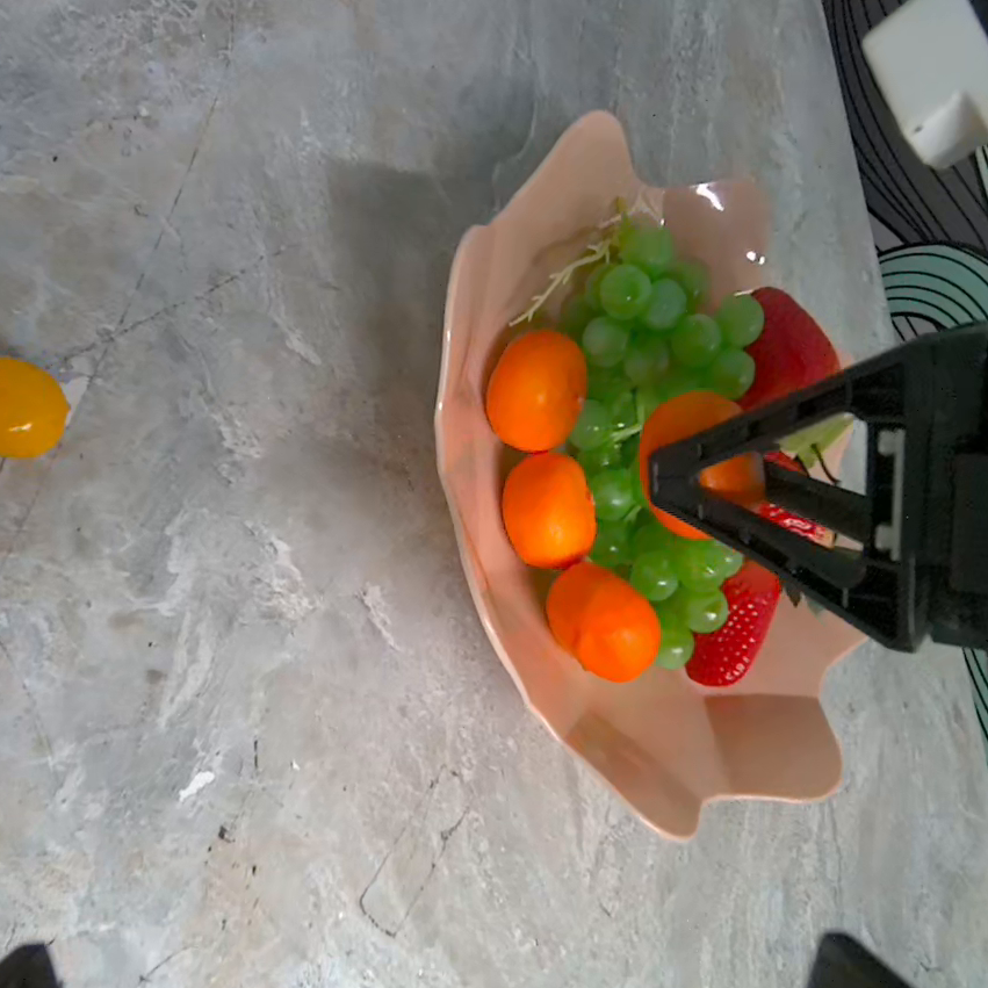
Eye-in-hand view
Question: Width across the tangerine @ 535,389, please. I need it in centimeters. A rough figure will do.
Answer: 3 centimeters

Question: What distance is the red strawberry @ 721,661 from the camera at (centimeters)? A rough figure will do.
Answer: 31 centimeters

